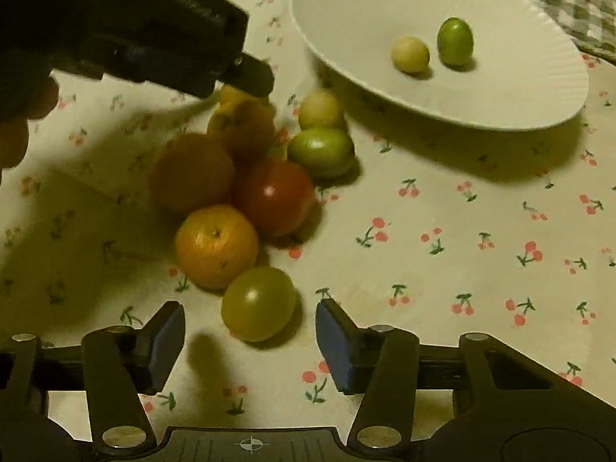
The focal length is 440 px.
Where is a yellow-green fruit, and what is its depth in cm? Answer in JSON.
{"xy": [258, 304], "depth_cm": 16.2}
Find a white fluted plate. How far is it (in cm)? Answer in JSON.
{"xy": [532, 83], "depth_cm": 23.8}
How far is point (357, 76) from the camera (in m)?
0.217
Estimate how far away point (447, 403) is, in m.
0.146
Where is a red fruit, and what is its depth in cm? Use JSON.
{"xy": [274, 196], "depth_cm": 18.9}
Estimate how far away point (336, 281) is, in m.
0.188
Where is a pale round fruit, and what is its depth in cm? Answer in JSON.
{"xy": [410, 55], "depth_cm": 25.2}
